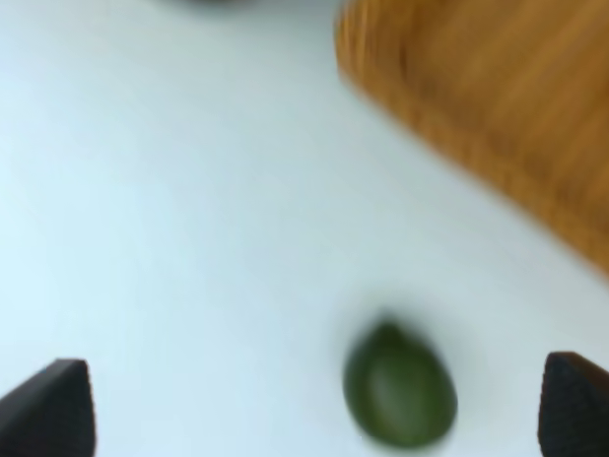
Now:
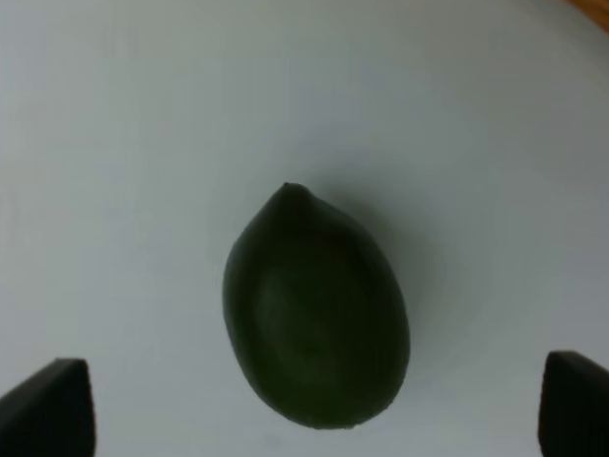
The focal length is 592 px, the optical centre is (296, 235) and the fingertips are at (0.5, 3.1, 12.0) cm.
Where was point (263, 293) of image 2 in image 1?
[374, 375]
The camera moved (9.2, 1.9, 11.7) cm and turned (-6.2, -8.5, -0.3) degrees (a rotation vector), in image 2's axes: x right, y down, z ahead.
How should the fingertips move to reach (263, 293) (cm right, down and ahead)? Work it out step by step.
Match in image 1: (374, 375)
Lens distortion: small
Corrected for the turn = (374, 375) rotated by (6.2, 8.5, 0.3) degrees = (463, 313)
Disparity in x = 463 − 263 = 200 px
Pixels from centre = 463 − 296 = 167 px
Depth = (focal length × move right − pixels from centre × move ahead) ÷ disparity = (592 × 9.2 − 167 × 11.7) ÷ 200 = (5446.4 − 1953.9) ÷ 200 = 3492.5 ÷ 200 = 17.5 cm
Right of the camera = (x − centre x) × depth ÷ focal length = (263 − 296) × 17.5 ÷ 592 = -1.0 cm
Down from the camera = (y − centre y) × depth ÷ focal length = (293 − 235) × 17.5 ÷ 592 = 1.7 cm
Offset = (right, down, depth) − fingertips = (-1.0, 1.7, 17.5) − (0.5, 3.1, 12.0) = (-1.5, -1.4, 5.5) cm
Between the fingers? no
